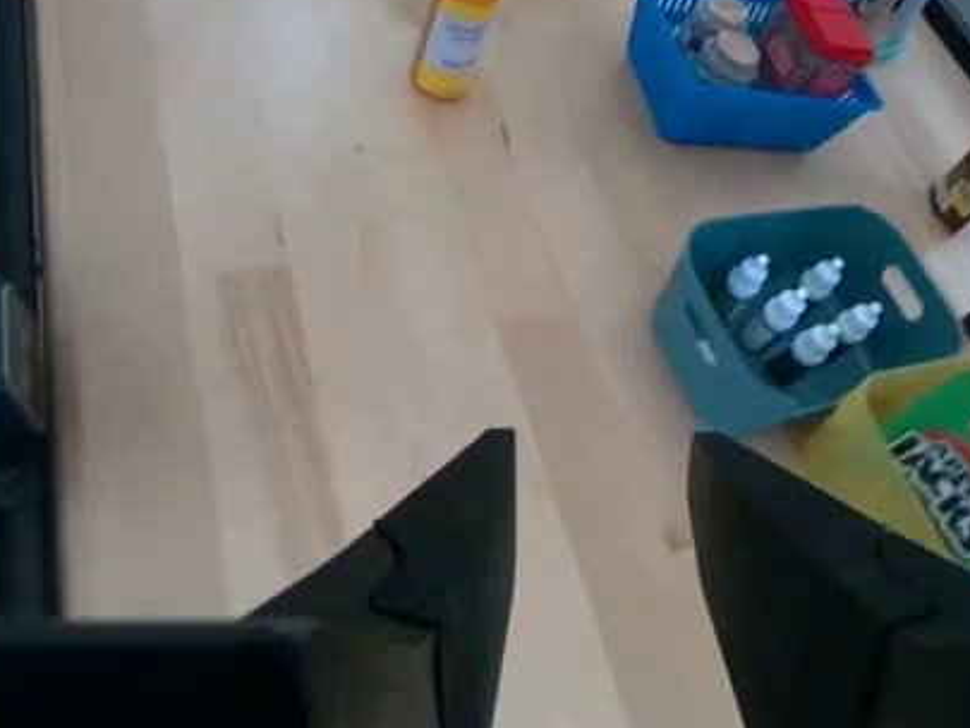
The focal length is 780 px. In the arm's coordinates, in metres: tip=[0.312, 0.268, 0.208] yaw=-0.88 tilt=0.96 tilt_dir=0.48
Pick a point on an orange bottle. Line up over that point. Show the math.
Orange bottle: pixel (463, 1)
Where the gripper would land: (392, 692)
Offset right in the image ≈ -0.006 m, ignoring height (the point only appears right of the landing spot because of the viewpoint)
Offset up in the image ≈ 0.319 m
Image right, in the arm's axes = (cos(yaw), sin(yaw)) = (cos(-0.88), sin(-0.88)) = (0.637, -0.771)
Image up, in the arm's axes = (-sin(yaw), cos(yaw)) = (0.771, 0.637)
Move = offset right × image right + offset up × image up = -0.006 × (0.637, -0.771) + 0.319 × (0.771, 0.637) = (0.242, 0.208) m
Target = tip + move = (0.312, 0.268) + (0.242, 0.208) = (0.554, 0.476) m
Distance to move = √(0.242² + 0.208²) = 0.319 m
Lined up already (within 0.02 m)? 0.319 ≥ 0.02, so no
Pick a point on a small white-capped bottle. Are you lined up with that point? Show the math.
Small white-capped bottle: pixel (746, 276)
Where the gripper would land: (392, 692)
Offset right in the image ≈ 0.159 m
Offset up in the image ≈ 0.202 m
Image right, in the arm's axes = (cos(yaw), sin(yaw)) = (cos(-0.88), sin(-0.88)) = (0.637, -0.771)
Image up, in the arm's axes = (-sin(yaw), cos(yaw)) = (0.771, 0.637)
Move = offset right × image right + offset up × image up = 0.159 × (0.637, -0.771) + 0.202 × (0.771, 0.637) = (0.257, 0.006) m
Target = tip + move = (0.312, 0.268) + (0.257, 0.006) = (0.569, 0.274) m
Distance to move = √(0.257² + 0.006²) = 0.257 m
Lined up (within 0.02 m)? 0.257 ≥ 0.02, so no
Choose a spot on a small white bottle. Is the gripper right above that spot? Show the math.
Small white bottle: pixel (784, 310)
Where the gripper would land: (392, 692)
Offset right in the image ≈ 0.180 m
Offset up in the image ≈ 0.186 m
Image right, in the arm's axes = (cos(yaw), sin(yaw)) = (cos(-0.88), sin(-0.88)) = (0.637, -0.771)
Image up, in the arm's axes = (-sin(yaw), cos(yaw)) = (0.771, 0.637)
Move = offset right × image right + offset up × image up = 0.180 × (0.637, -0.771) + 0.186 × (0.771, 0.637) = (0.258, -0.020) m
Target = tip + move = (0.312, 0.268) + (0.258, -0.020) = (0.570, 0.248) m
Distance to move = √(0.258² + (-0.020)²) = 0.259 m
Lined up (within 0.02 m)? 0.259 ≥ 0.02, so no
